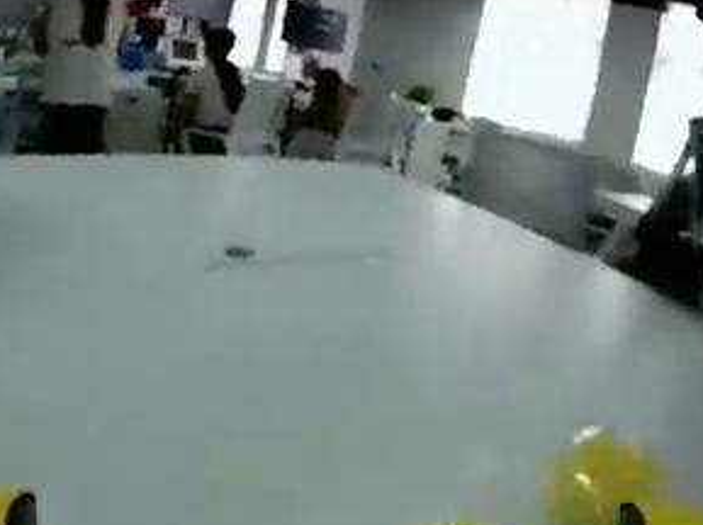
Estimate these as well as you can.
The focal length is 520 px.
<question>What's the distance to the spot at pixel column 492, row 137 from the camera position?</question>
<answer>Its depth is about 171.5 centimetres.</answer>
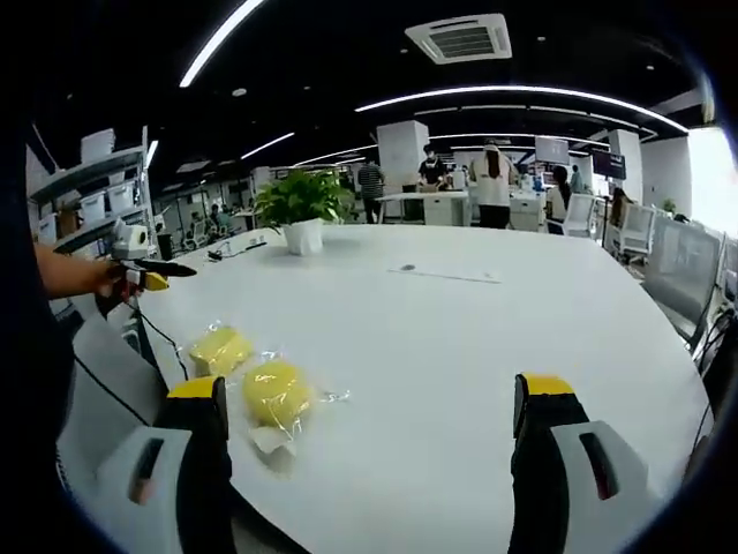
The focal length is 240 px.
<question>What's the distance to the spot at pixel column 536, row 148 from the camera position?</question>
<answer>Its depth is about 220.3 centimetres.</answer>
